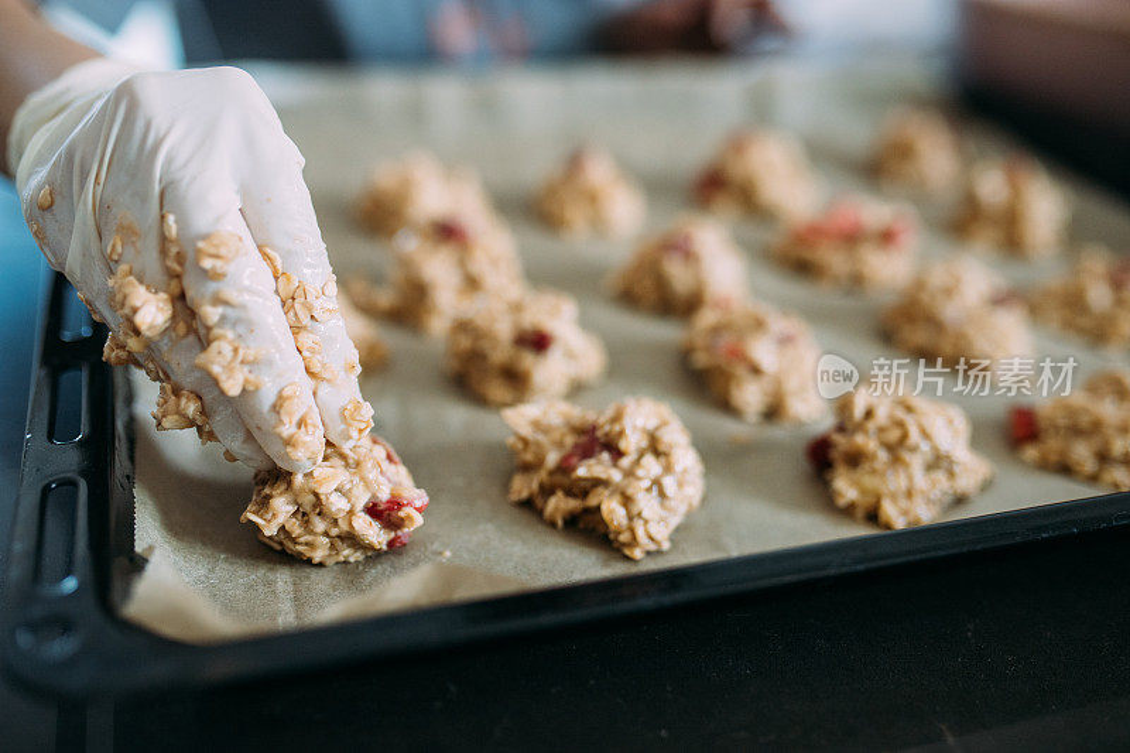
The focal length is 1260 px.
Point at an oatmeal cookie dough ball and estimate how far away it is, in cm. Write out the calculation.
Pixel: (606, 469)
Endpoints: (507, 440), (701, 499)
Size in pixels = sqrt((701 - 507)^2 + (499 - 440)^2) = 203 px
Actual size: about 6.6 cm
Depth = focal length * actual size / size in pixels = 1260 * 6.6 / 203 = 41.0 cm
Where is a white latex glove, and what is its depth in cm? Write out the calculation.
Pixel: (195, 252)
Endpoints: (74, 68), (322, 449)
Size in pixels = sqrt((322 - 74)^2 + (449 - 68)^2) = 455 px
Actual size: about 12.3 cm
Depth = focal length * actual size / size in pixels = 1260 * 12.3 / 455 = 34.1 cm
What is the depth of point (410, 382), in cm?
50.5
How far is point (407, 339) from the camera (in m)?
0.539
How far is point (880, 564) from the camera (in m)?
0.347
